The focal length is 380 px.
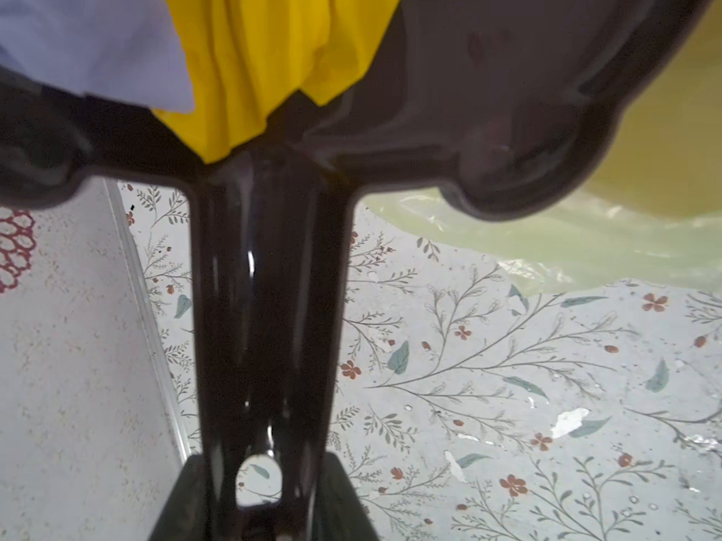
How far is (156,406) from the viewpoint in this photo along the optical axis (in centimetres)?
48.6

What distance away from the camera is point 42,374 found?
1.124 feet

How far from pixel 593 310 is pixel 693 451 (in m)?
0.114

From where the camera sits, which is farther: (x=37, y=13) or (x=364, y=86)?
(x=364, y=86)

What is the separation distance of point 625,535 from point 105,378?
53.1cm

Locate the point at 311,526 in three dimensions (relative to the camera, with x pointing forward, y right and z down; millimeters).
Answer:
(67, -9, 42)

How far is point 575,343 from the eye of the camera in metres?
0.359

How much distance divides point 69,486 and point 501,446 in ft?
1.446

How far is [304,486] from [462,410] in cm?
32.8

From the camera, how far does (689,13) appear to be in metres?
0.078

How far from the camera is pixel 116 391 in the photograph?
43.3 centimetres

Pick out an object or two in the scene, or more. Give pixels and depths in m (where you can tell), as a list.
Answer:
- lilac scrap (58,13): 0.045 m
- yellow scrap (279,31)

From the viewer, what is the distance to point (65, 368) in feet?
1.212

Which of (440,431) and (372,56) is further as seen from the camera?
(440,431)

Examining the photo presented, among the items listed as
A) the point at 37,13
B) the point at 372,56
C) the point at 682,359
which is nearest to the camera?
the point at 37,13

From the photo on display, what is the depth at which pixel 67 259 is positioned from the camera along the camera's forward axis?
0.395 meters

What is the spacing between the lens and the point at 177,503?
6.3 centimetres

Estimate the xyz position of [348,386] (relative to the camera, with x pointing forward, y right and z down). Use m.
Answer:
(0.400, -0.018, 0.111)
